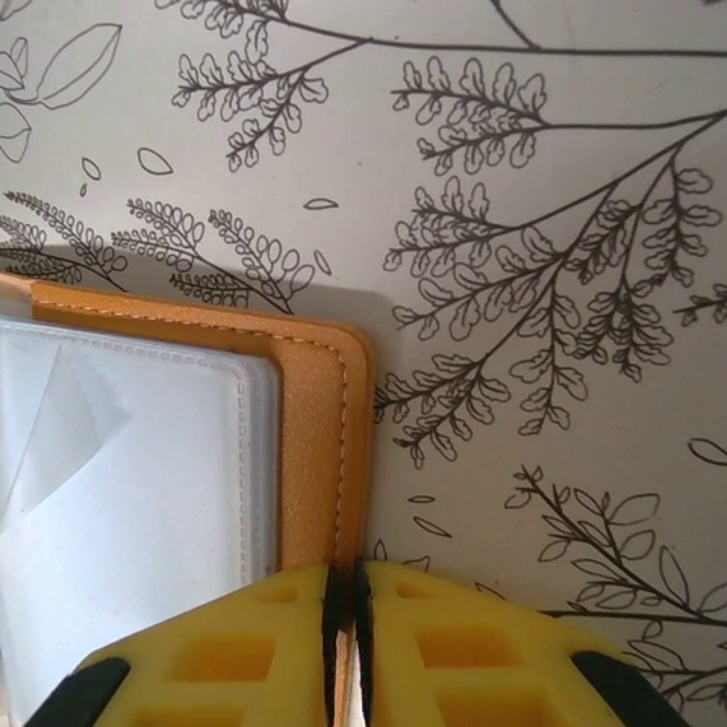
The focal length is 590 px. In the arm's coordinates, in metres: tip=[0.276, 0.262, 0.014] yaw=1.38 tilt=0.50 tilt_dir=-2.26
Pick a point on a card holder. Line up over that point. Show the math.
Card holder: at (312, 439)
Where the gripper would land: (346, 588)
Error right in the picture ≈ -0.004 m
Error up in the picture ≈ 0.025 m
Picture right, in the arm's axes = (cos(yaw), sin(yaw)) = (cos(1.38), sin(1.38)) = (0.190, 0.982)
Picture up, in the arm's axes = (-sin(yaw), cos(yaw)) = (-0.982, 0.190)
Move = error right × picture right + error up × picture up = -0.004 × (0.190, 0.982) + 0.025 × (-0.982, 0.190) = (-0.025, 0.001) m
Target = tip + move = (0.276, 0.262) + (-0.025, 0.001) = (0.251, 0.263) m
Length of the move = √((-0.025)² + 0.001²) = 0.025 m
Lined up already (within 0.02 m)? 0.025 ≥ 0.02, so no
